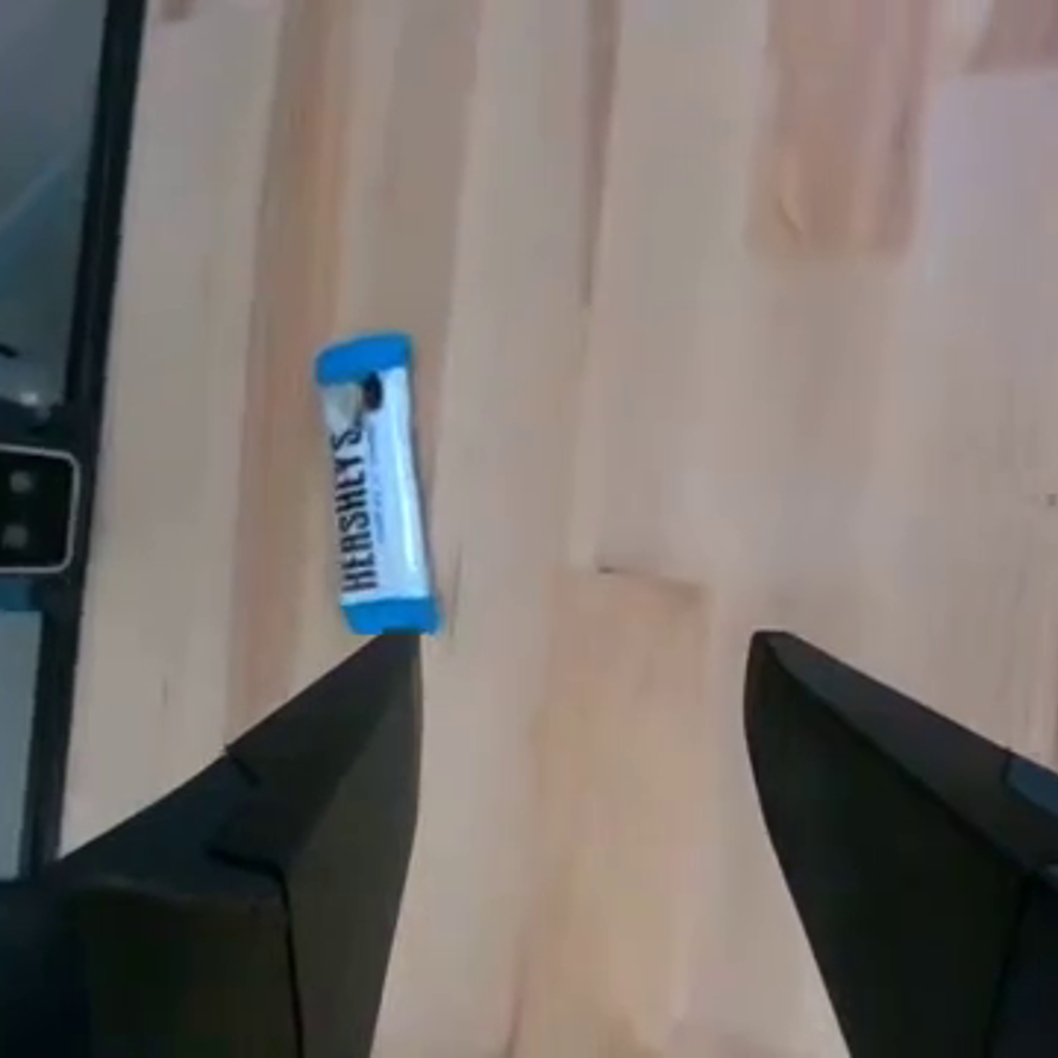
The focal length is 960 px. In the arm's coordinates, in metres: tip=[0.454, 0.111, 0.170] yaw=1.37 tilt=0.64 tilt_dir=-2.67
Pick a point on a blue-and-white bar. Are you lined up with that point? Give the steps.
Blue-and-white bar: pixel (377, 489)
Going straight down, the gripper lands at: (818, 661)
Gap right in the picture ≈ -0.129 m
Gap up in the picture ≈ 0.052 m
Picture right, in the arm's axes = (cos(yaw), sin(yaw)) = (cos(1.37), sin(1.37)) = (0.199, 0.980)
Picture up, in the arm's axes = (-sin(yaw), cos(yaw)) = (-0.980, 0.199)
Move = gap right × picture right + gap up × picture up = -0.129 × (0.199, 0.980) + 0.052 × (-0.980, 0.199) = (-0.077, -0.116) m
New position = tip + move = (0.454, 0.111) + (-0.077, -0.116) = (0.377, -0.005) m
Distance to move = √((-0.077)² + (-0.116)²) = 0.139 m
Lined up (within 0.02 m)? 0.139 ≥ 0.02, so no
